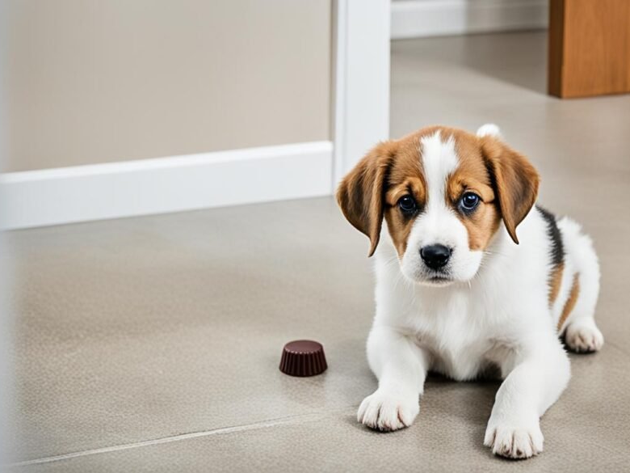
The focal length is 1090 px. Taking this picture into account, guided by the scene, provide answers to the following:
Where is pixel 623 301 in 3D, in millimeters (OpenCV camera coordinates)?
(681, 144, 2386)

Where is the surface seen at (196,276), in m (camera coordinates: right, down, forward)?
(-0.29, 0.10, 2.62)

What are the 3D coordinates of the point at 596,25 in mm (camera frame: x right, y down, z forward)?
(1182, -886, 4547)

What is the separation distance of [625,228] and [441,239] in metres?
1.42

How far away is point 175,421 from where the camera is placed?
6.03 feet

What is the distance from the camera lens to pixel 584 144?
3821 millimetres

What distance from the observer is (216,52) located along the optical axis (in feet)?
10.2

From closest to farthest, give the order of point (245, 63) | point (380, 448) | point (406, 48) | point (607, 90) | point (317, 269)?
1. point (380, 448)
2. point (317, 269)
3. point (245, 63)
4. point (607, 90)
5. point (406, 48)

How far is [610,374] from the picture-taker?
2.00 meters

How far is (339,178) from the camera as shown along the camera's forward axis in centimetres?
328

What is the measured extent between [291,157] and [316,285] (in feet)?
2.52

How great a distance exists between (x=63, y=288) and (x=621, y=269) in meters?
1.33

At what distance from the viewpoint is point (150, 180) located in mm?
3093

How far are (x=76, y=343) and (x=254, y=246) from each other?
2.39 ft

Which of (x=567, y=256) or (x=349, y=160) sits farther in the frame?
(x=349, y=160)

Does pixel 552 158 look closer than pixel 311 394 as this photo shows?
No

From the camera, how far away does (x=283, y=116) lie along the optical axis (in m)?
3.22

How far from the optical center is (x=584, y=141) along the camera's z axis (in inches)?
152

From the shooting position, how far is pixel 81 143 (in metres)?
3.02

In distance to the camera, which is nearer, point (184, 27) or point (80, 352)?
point (80, 352)

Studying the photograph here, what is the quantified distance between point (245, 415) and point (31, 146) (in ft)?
4.65

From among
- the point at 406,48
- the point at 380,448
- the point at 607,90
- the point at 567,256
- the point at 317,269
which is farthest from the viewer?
the point at 406,48

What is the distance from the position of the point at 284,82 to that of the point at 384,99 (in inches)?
12.4
